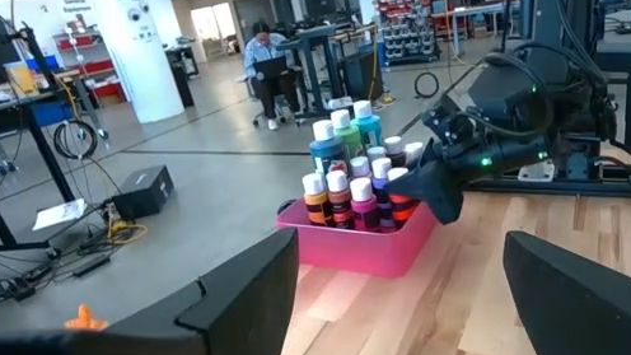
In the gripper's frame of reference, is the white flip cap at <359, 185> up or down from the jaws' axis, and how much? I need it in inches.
Down 5.6 inches

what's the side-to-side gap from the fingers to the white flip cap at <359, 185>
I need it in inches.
Left 0.7 inches

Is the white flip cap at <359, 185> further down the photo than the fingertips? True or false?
False

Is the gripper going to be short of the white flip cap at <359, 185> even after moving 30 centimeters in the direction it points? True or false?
True

